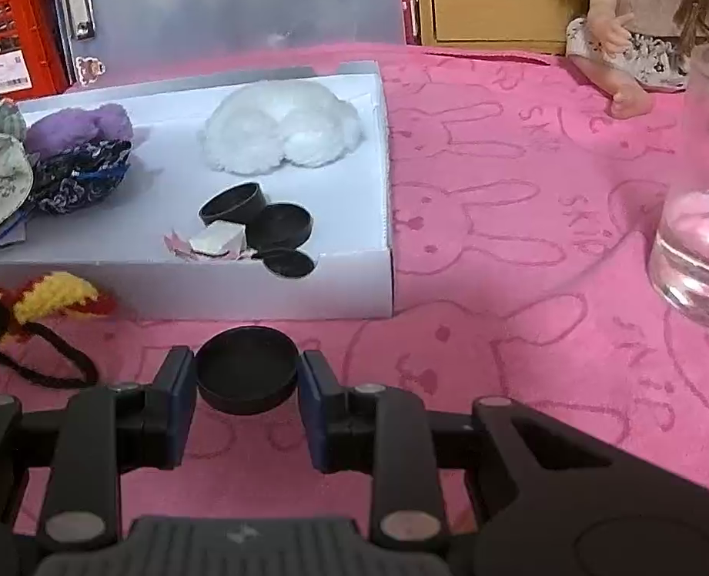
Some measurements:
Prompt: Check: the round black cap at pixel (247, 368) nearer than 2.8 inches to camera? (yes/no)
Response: No.

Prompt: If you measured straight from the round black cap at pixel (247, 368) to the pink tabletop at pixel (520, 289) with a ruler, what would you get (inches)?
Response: 5

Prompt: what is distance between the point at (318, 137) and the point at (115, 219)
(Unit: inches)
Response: 5

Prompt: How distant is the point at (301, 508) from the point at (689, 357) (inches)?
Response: 6

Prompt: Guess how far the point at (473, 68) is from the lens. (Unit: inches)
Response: 18

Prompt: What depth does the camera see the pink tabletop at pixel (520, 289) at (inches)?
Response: 10

